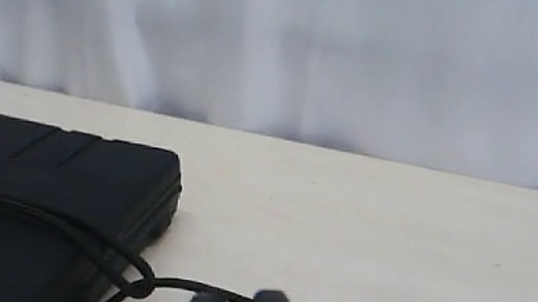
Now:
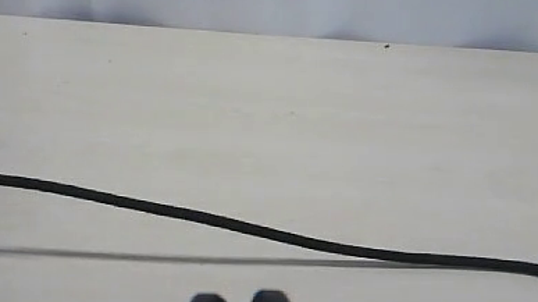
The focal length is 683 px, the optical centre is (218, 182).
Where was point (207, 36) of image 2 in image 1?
[411, 171]
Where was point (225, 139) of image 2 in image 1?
[424, 282]
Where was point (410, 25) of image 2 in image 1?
out of view
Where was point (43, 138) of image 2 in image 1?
[246, 251]
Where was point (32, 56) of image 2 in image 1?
[242, 168]
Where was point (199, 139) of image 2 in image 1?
[396, 278]
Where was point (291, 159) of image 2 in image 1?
out of view
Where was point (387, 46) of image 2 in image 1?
out of view
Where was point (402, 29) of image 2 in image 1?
out of view
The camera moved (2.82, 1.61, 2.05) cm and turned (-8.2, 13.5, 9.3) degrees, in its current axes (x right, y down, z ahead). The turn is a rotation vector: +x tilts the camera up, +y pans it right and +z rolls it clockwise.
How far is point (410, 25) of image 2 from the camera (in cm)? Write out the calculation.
In image 1: out of view, so can't triangulate
Estimated depth: about 70.9 cm
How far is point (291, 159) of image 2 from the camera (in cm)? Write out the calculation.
In image 1: out of view, so can't triangulate
Estimated depth: about 51.5 cm
